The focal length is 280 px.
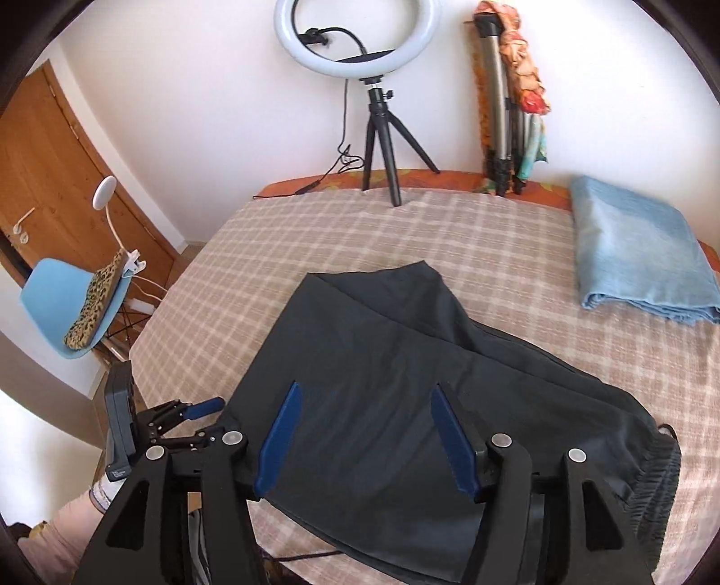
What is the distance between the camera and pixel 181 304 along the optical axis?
1.664 ft

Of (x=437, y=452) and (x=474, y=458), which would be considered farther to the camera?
(x=437, y=452)

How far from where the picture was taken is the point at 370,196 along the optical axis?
479mm

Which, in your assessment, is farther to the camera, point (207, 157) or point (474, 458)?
point (207, 157)

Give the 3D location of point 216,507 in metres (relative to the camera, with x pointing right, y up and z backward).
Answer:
(-0.035, -0.047, -0.047)

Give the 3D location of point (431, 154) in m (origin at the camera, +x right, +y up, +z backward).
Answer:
(0.130, 0.299, -0.458)

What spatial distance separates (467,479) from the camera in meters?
0.066

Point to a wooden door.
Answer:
[49,179]

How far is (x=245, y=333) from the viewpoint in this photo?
376 millimetres

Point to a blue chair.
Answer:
(54, 310)

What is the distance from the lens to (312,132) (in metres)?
0.529

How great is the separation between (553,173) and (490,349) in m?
0.365

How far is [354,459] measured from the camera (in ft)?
0.751

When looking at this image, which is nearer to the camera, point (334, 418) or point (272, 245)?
point (334, 418)

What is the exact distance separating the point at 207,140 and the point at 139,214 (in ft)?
3.542

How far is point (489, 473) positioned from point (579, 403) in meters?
0.185

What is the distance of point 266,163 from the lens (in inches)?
26.72

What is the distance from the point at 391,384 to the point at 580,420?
182mm

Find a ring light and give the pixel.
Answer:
[357, 38]

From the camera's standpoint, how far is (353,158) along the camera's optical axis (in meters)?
0.476

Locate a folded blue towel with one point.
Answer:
(638, 251)
